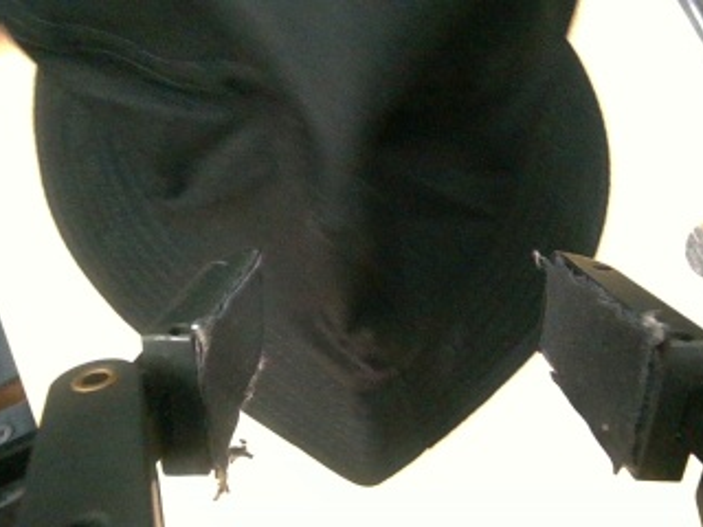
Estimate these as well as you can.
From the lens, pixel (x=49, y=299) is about 34.5 cm away.
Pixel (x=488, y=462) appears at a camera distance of 34.1 cm.
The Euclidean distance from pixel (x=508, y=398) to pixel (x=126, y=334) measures 28.1 cm.
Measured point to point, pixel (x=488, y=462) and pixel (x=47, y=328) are 33.1 cm apart.
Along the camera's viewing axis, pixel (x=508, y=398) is 34.9 cm out.
